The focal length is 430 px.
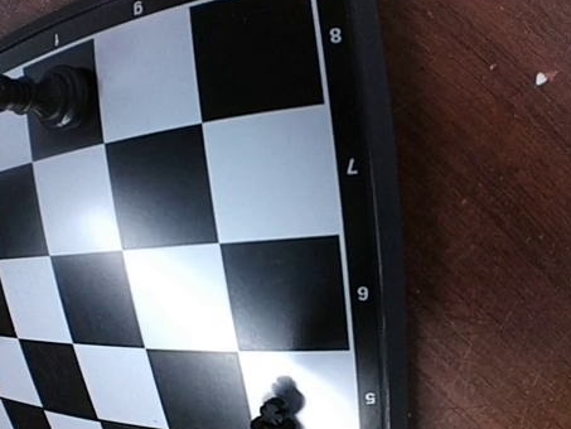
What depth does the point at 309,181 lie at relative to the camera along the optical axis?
10.3cm

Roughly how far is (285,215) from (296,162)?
0.53 inches

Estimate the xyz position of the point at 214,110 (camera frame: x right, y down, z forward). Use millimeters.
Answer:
(-18, -26, 105)

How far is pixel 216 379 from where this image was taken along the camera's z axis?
12.0 cm

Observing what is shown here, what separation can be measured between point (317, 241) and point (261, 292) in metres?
0.02

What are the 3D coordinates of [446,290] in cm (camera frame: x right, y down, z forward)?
(4.6, 2.1, 11.5)

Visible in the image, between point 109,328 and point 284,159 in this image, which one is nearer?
point 284,159

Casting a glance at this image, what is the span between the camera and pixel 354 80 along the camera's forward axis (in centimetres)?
9.6

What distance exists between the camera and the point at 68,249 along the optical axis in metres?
0.12

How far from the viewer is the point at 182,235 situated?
0.373 ft

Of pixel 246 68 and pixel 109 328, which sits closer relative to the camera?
pixel 246 68

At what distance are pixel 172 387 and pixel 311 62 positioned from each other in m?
0.10

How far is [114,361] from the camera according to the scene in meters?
0.13

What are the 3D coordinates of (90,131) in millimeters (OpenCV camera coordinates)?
(-57, -25, 115)

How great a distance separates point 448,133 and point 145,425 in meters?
0.14

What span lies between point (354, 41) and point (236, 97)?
3.2 cm

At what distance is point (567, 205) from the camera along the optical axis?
102 millimetres

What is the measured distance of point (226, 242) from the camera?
0.364 feet

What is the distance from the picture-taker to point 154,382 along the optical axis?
4.96 inches

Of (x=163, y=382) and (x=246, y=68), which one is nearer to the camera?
(x=246, y=68)

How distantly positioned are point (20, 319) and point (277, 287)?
104 millimetres
